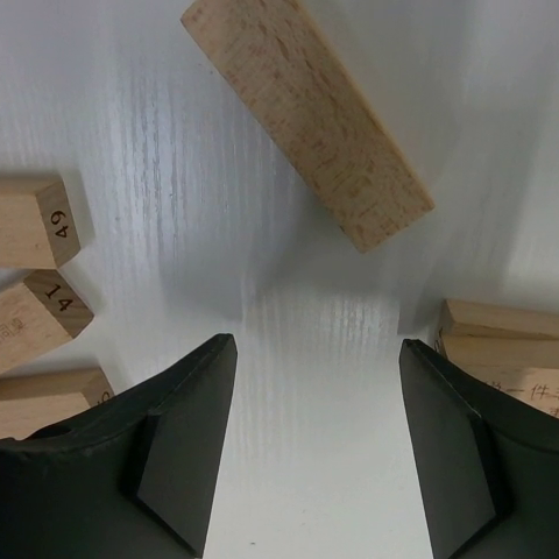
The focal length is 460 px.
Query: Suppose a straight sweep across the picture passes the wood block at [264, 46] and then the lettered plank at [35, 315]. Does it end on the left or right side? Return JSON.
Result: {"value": "left"}
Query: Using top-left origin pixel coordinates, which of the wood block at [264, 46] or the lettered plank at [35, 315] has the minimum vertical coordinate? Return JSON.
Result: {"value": "the wood block"}
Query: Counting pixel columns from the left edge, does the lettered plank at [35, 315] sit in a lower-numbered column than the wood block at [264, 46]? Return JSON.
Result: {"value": "yes"}
